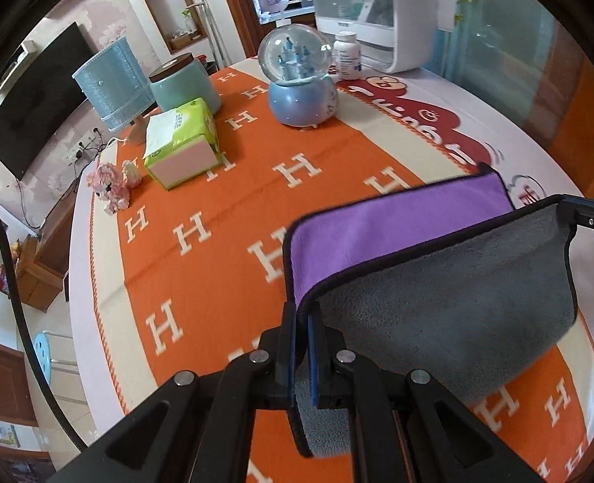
Please report how much more distance separates the camera from the green tissue pack seen at (x=181, y=144) than from the spot at (x=154, y=386). Give it in cm. Digits only. 7.7
What's the distance from my viewpoint to the blue snow globe seen at (x=302, y=82) (cm)? Digits only. 26.5
I'd like the distance from the camera to the small pink toy seen at (x=110, y=187). Give it in cm. Digits only. 29.3
Say how far the blue snow globe seen at (x=302, y=82) is from the green tissue pack seen at (x=181, y=144). Give it in cm. Digits only. 17.7
Could you tell me how far apart the pill bottle seen at (x=346, y=54) and the teal jar seen at (x=184, y=86) really are (cm)? Digits only. 29.3
